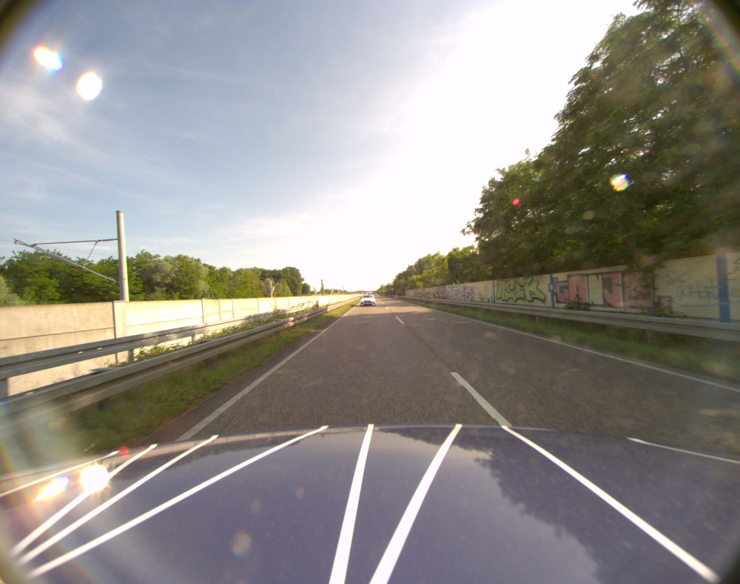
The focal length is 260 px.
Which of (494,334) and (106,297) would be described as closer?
(494,334)

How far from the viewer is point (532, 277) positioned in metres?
12.8

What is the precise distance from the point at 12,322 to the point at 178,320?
549cm

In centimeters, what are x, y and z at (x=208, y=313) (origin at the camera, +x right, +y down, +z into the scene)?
(-1025, 117, 1638)

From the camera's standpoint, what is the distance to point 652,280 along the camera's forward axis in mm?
7802

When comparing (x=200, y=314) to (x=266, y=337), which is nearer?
(x=266, y=337)

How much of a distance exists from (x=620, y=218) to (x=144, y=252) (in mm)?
81326

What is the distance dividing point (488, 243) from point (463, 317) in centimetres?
590

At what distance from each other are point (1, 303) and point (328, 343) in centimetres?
5018

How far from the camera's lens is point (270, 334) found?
7784mm

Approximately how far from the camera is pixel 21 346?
798 cm

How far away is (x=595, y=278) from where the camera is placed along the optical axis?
32.4 ft

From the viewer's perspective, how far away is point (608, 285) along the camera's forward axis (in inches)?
369

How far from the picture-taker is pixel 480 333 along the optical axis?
34.0 feet

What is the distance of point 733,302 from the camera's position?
6.10m

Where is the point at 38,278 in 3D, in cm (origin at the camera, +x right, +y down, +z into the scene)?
(-5923, -295, 4628)

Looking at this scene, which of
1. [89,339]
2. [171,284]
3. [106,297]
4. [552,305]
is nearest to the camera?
[89,339]

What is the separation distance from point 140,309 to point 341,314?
12.2m

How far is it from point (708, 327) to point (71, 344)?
19045 mm

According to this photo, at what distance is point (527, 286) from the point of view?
1429 cm

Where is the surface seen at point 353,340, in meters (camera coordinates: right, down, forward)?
(-0.65, 1.62, 9.22)

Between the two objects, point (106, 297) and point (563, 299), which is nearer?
point (563, 299)

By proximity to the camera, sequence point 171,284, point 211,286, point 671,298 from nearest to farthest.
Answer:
point 671,298 < point 171,284 < point 211,286
